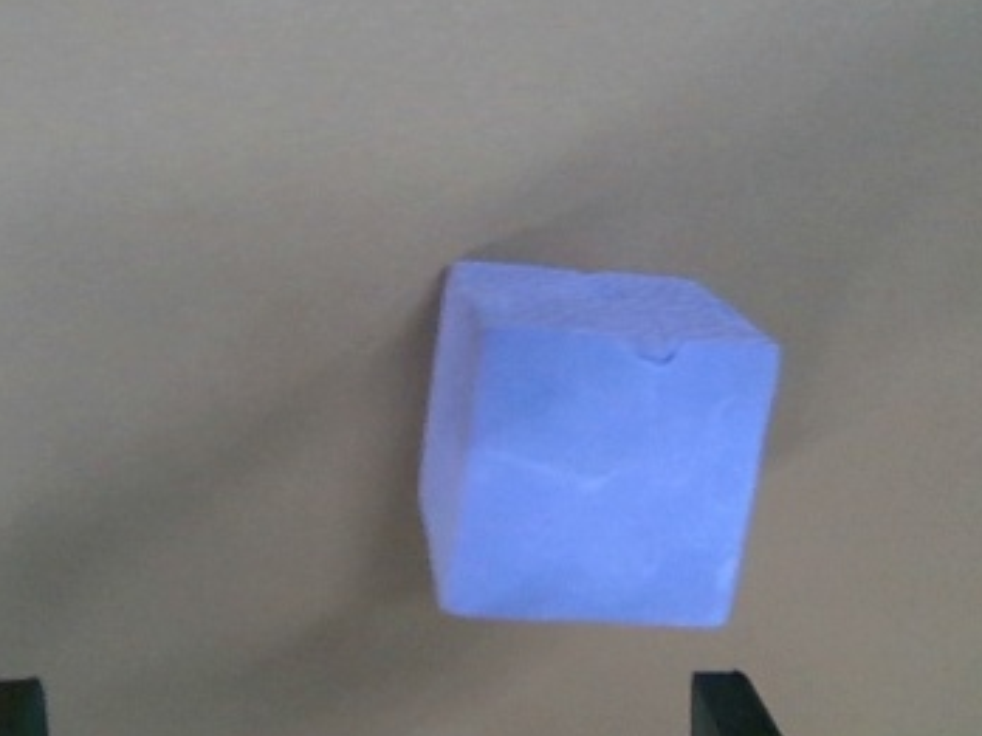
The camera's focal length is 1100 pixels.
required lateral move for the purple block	Right
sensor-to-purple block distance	209 millimeters
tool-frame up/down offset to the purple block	Up 33 millimeters
